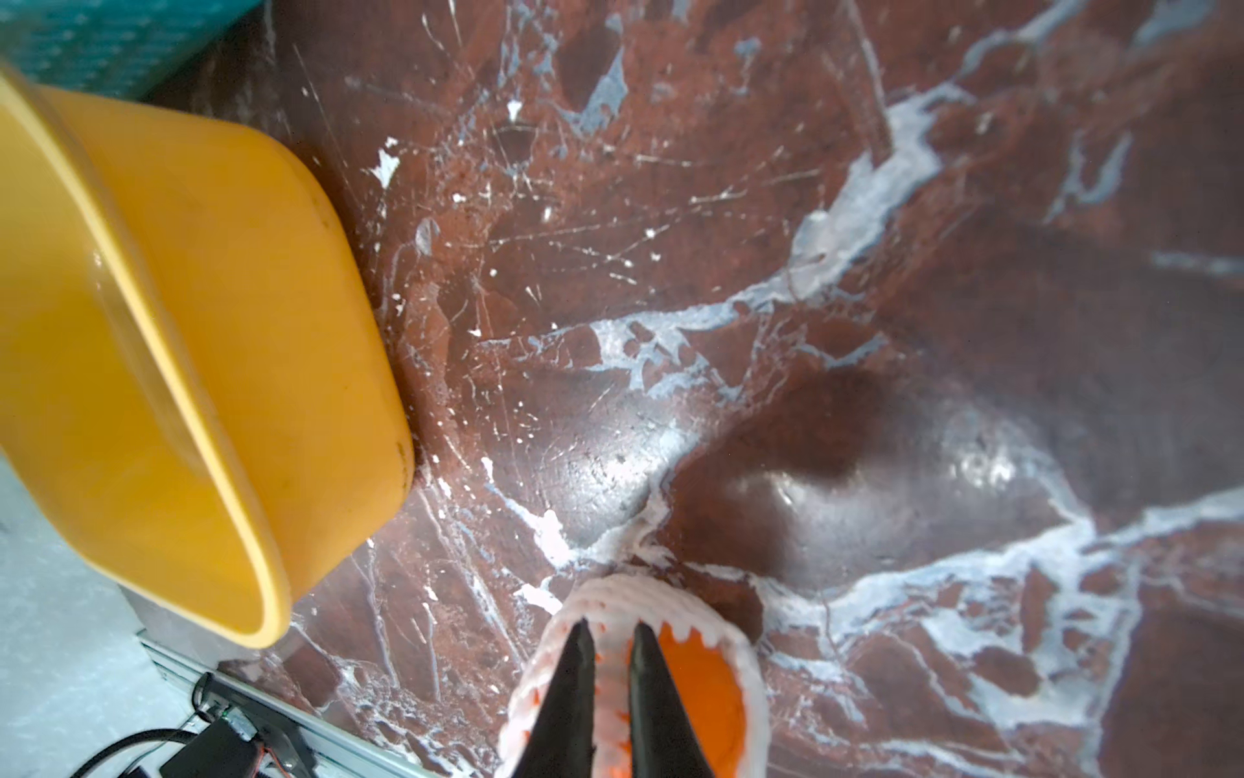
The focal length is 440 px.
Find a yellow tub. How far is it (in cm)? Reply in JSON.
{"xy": [205, 439], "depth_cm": 10.4}
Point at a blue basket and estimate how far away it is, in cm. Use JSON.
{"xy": [105, 47], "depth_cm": 12.9}
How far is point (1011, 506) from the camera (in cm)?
9.4
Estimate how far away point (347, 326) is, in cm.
14.6
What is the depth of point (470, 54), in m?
0.113
